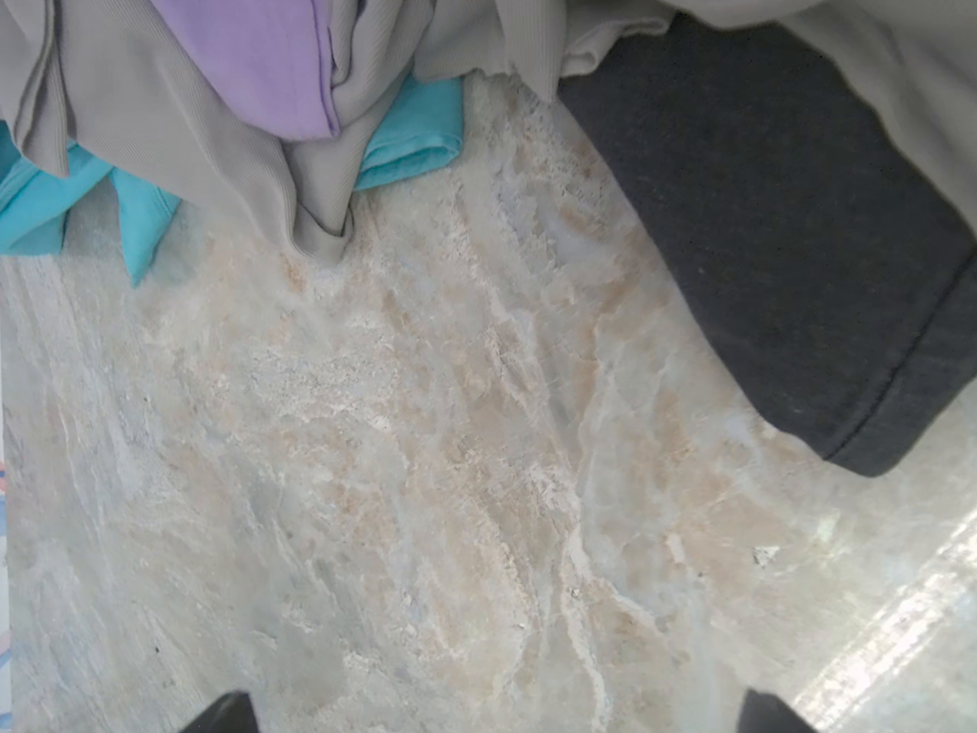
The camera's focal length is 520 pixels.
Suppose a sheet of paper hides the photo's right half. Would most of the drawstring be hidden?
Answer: Yes.
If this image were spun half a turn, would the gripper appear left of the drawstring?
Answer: No.
